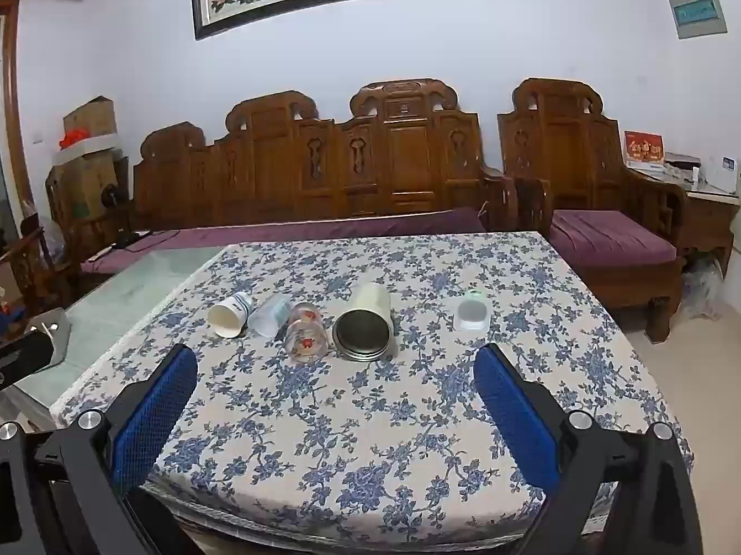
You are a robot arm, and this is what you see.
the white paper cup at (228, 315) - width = 61 mm
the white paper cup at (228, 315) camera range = 597 mm
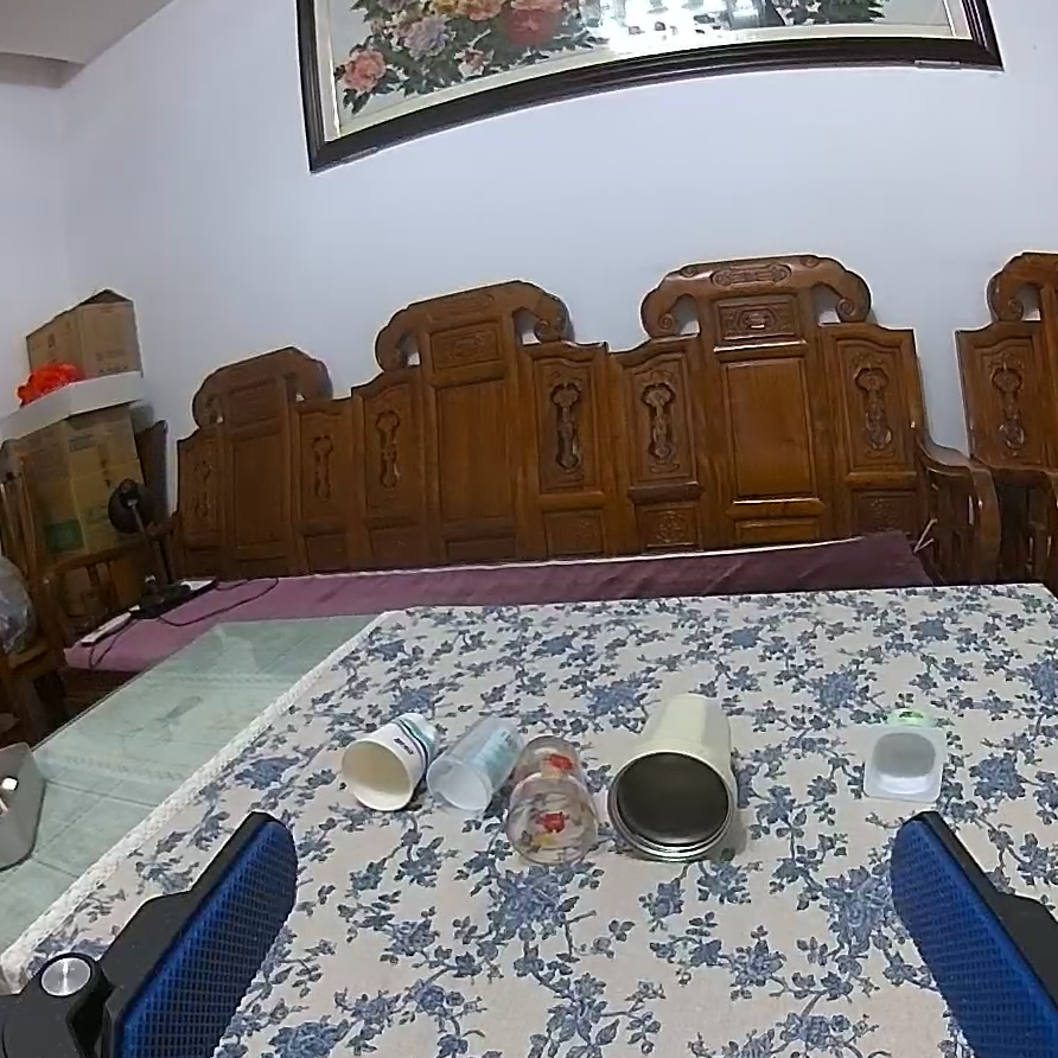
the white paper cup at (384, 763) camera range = 607 mm
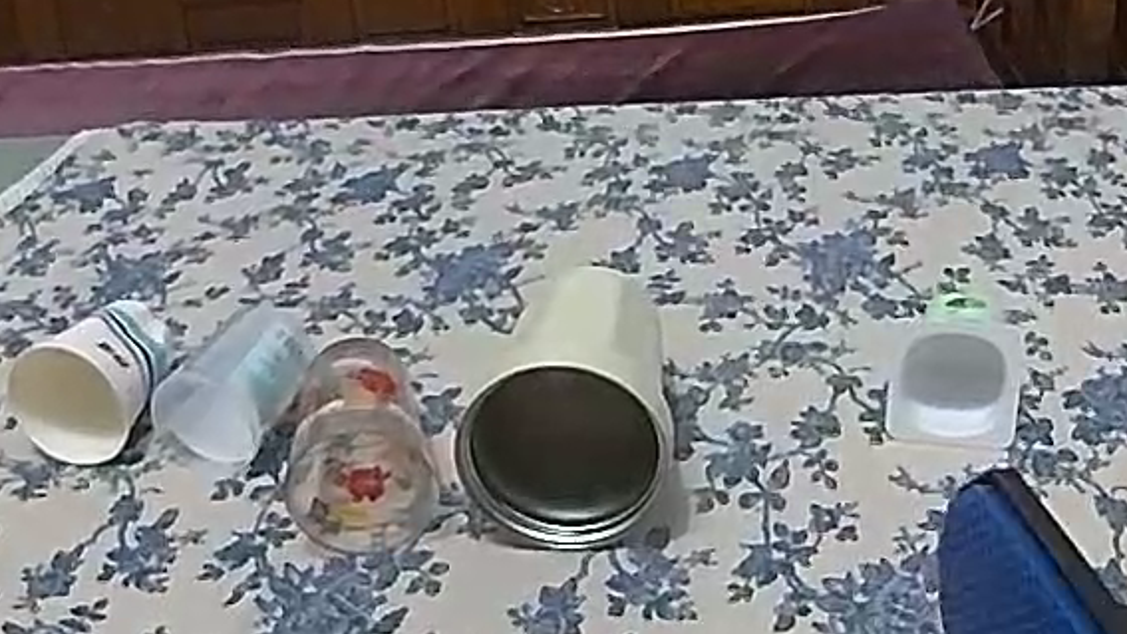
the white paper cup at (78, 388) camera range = 605 mm
